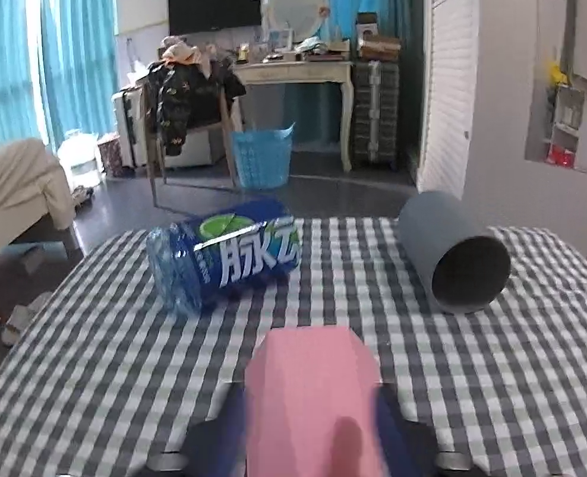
Query: How far into the scene is the spot at pixel x=407, y=474, counting from the camera? Reply in plain English.
Result: The spot at pixel x=407, y=474 sits about 0.07 m away.
Query: What's the range from the camera to the spot at pixel x=56, y=60? Reply in plain English.
Result: The depth is 2.66 m.
Query: is the spot at pixel x=387, y=183 nearer to camera compared to the spot at pixel x=39, y=107
True or false?
Result: true
Query: The spot at pixel x=161, y=258 and the spot at pixel x=90, y=166: which of them is farther from the lens? Reply in plain English.
Result: The spot at pixel x=90, y=166.
Query: I need to know: is the spot at pixel x=550, y=430 over 0.1 m from the camera? True or false?
Result: true
Query: The spot at pixel x=90, y=166 from the spot at pixel x=39, y=107, distance? Reply in plain English.
Result: Estimated: 1.23 m.
Query: Estimate the true distance between the spot at pixel x=407, y=474 and the spot at pixel x=387, y=183. Reply in plain English.
Result: Somewhere around 2.14 m.
